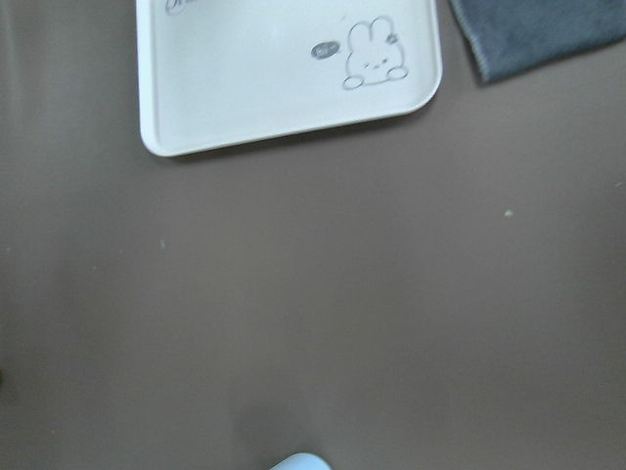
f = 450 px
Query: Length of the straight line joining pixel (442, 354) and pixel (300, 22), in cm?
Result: About 34.0 centimeters apart.
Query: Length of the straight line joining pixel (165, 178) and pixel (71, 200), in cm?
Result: About 12.4 centimeters apart.
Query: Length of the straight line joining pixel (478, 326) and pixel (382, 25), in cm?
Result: About 28.4 centimeters apart.
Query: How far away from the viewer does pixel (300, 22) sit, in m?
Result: It's roughly 0.446 meters from the lens.
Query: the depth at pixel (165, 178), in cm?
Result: It's about 47.7 centimeters away.
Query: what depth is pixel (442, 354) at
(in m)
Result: About 0.385 meters from the camera.
